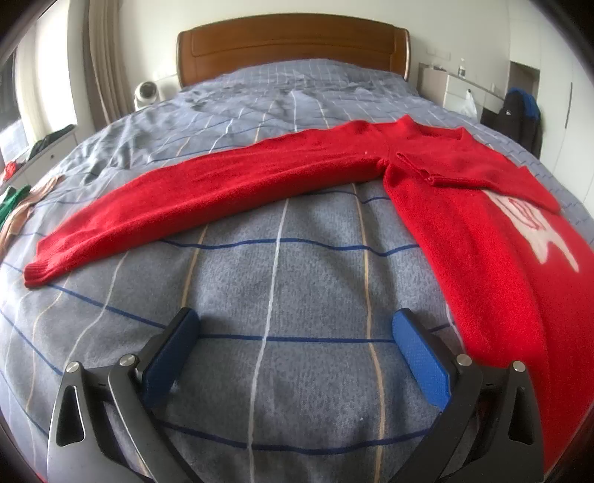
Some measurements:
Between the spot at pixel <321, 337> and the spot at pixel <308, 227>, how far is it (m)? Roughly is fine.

0.06

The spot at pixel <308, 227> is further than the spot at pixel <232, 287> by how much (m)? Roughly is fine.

0.03

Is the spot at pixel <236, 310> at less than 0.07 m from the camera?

no

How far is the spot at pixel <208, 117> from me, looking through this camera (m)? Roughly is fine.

0.33

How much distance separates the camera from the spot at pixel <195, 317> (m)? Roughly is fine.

0.09

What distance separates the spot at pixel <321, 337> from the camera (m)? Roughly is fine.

0.08

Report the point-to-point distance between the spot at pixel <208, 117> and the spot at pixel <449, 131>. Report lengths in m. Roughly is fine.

0.42

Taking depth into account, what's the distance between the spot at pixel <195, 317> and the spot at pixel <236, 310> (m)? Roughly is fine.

0.02

